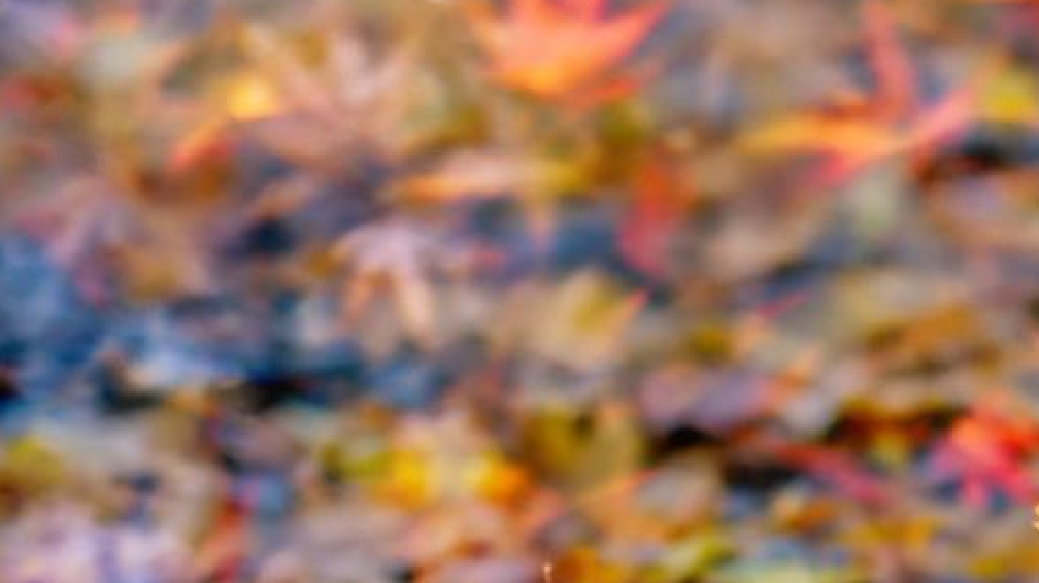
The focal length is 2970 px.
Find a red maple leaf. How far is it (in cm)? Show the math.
Pixel: (563, 36)
Edges: (479, 40), (656, 23)
Apparent span = √((656 - 479)² + (40 - 23)²) = 178 px
Actual span ≈ 4.2 cm
Distance = focal length · actual span / apparent span = 2970 · 4.2 / 178 = 70.1 cm
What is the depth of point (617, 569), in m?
0.590
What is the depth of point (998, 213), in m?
0.679
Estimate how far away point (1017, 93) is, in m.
0.700
